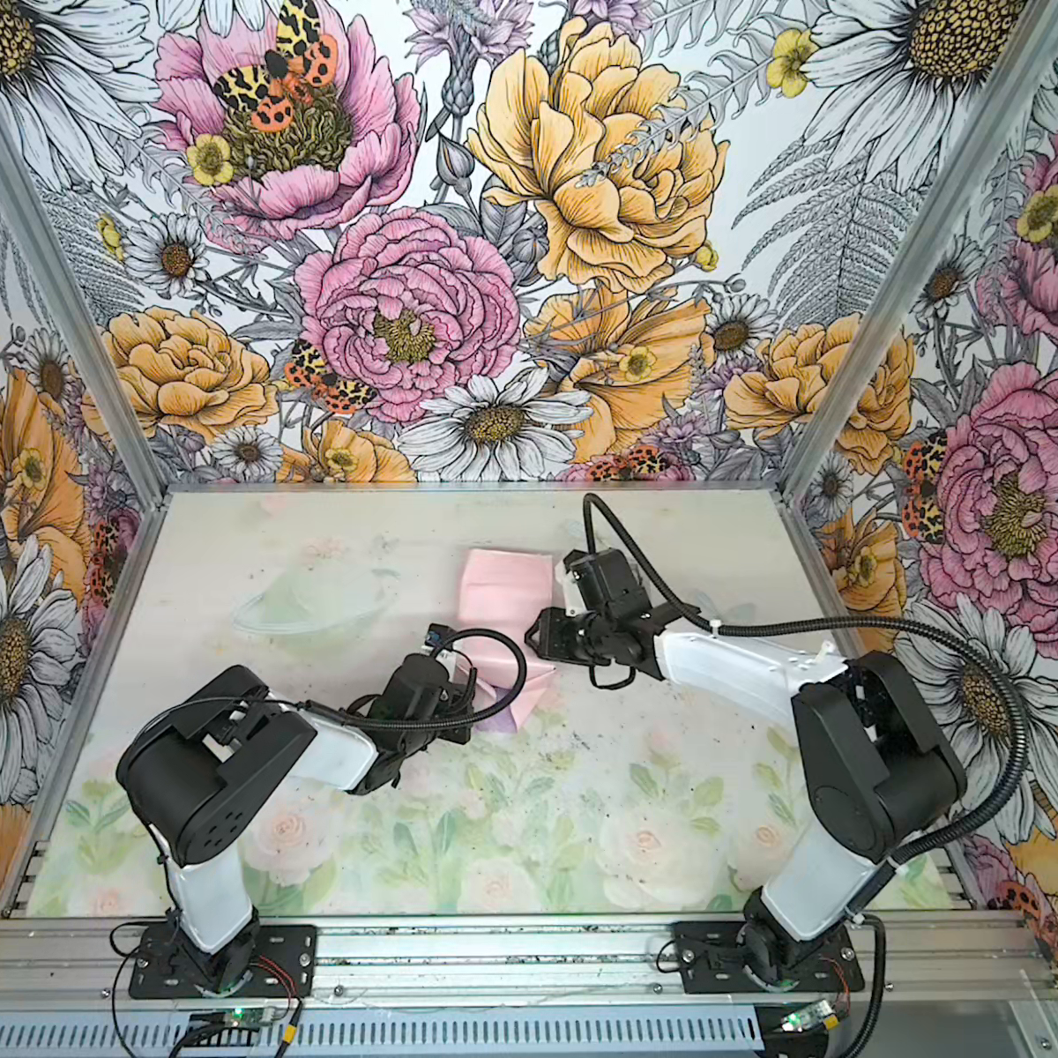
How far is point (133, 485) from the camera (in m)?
1.226
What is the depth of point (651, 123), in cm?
84.0
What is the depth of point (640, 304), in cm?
101.7
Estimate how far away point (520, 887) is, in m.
0.808
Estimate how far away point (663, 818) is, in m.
0.864
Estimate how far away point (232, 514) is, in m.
1.232
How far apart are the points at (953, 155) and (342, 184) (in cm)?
78.5
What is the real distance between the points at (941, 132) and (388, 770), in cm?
103.4
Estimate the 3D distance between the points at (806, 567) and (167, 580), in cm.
108.2
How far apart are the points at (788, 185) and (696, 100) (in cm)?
17.8
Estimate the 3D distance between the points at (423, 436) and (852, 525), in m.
0.741
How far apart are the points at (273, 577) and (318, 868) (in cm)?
47.9
